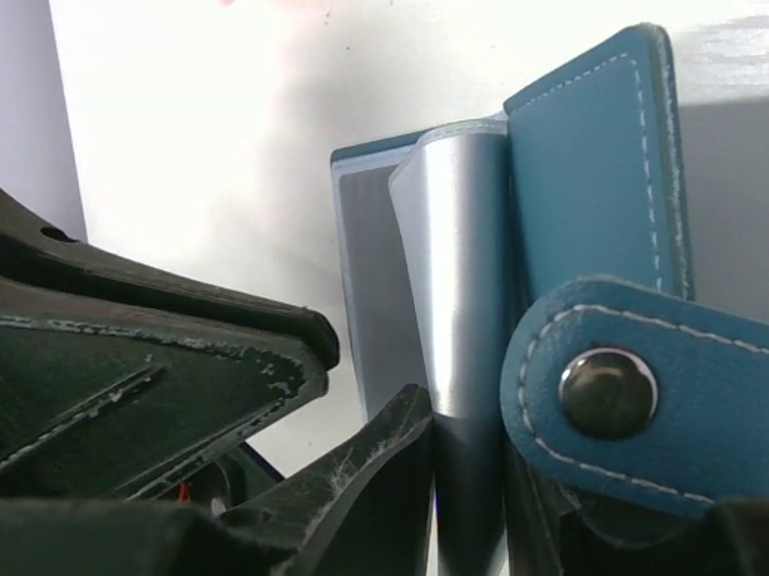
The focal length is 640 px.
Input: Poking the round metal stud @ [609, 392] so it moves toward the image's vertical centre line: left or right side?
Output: right
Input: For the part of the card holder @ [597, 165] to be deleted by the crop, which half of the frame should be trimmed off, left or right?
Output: right
